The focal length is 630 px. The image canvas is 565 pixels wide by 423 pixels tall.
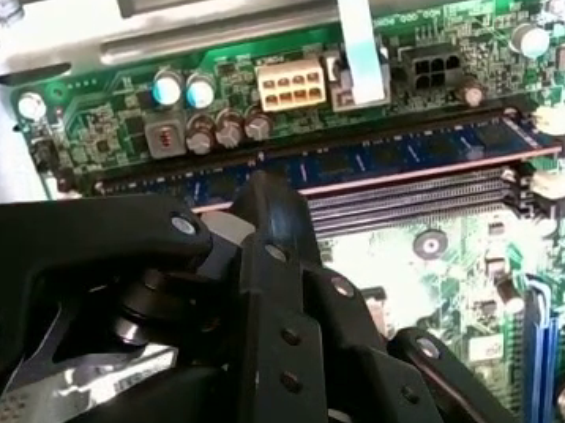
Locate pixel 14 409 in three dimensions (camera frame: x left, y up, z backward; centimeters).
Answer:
(8.7, -6.4, -19.5)

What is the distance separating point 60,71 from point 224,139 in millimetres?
56

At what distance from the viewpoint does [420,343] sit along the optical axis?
4.70 inches

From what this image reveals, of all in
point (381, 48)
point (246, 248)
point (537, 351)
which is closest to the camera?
point (246, 248)

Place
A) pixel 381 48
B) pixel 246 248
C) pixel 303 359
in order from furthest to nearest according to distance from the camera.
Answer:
pixel 381 48 > pixel 246 248 > pixel 303 359

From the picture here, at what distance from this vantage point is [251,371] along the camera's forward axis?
79 mm

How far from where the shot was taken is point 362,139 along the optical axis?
19.1 centimetres

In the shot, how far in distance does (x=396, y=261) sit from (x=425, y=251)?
0.010 m

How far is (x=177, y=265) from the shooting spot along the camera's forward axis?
10.5cm

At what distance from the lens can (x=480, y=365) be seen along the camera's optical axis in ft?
0.818

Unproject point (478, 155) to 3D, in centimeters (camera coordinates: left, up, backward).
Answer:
(-5.3, 1.5, -17.3)

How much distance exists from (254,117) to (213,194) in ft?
0.086

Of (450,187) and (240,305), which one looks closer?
(240,305)

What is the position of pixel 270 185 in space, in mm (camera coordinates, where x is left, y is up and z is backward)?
(3, 6, -149)

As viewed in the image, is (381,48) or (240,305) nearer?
(240,305)

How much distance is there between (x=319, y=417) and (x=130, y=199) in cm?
5.2

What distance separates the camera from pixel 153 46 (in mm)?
191

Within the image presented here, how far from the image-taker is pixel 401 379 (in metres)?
0.095

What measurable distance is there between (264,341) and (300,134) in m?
0.119

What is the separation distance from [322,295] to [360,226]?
9.4 cm

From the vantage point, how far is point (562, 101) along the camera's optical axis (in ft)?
0.658

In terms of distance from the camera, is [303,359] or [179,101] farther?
[179,101]

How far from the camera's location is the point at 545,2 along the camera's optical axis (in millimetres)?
185
